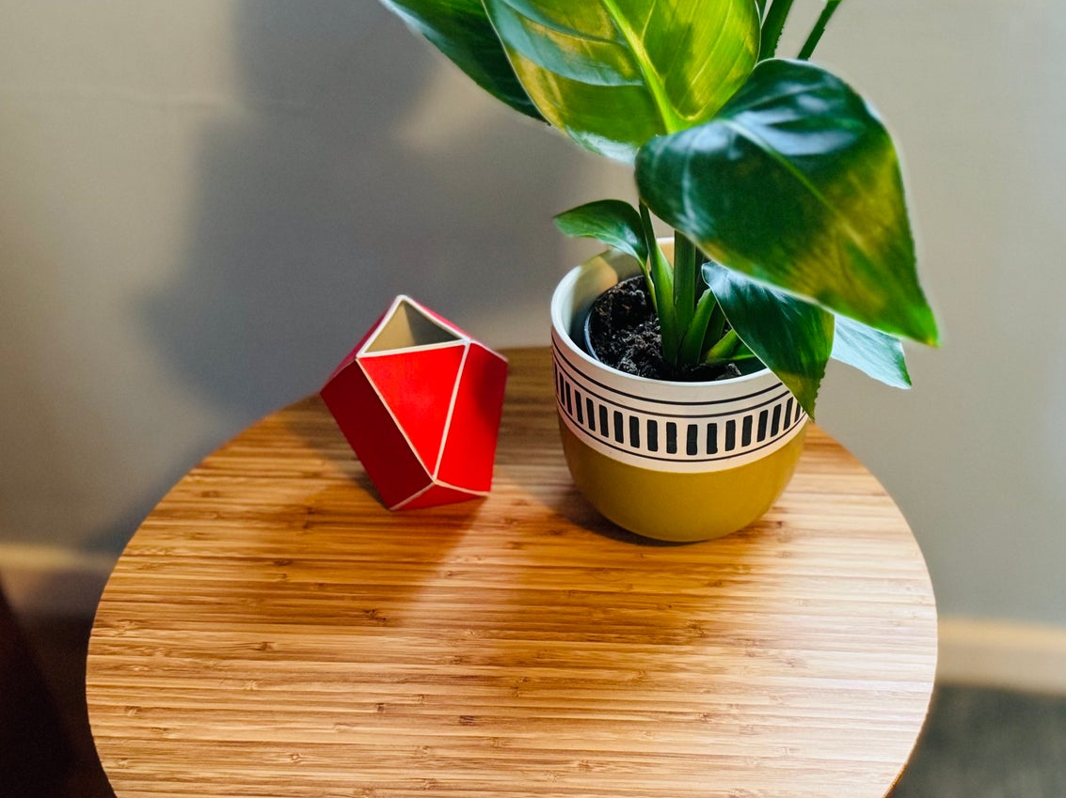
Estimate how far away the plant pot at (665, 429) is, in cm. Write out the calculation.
Edges: (553, 293), (786, 485)
Real size ≈ 18.7 cm
Size in pixels = √((786 − 553)² + (485 − 293)²) = 302 px
Focal length ≈ 1140 px
Distance from the camera = focal length × real size / size in pixels = 1140 × 18.7 / 302 = 70.6 cm
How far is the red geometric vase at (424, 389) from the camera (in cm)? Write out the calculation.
Edges: (402, 294), (402, 509)
Real size ≈ 14.5 cm
Size in pixels = 509 − 294 = 215 px
Distance from the camera = focal length × real size / size in pixels = 1140 × 14.5 / 215 = 76.9 cm
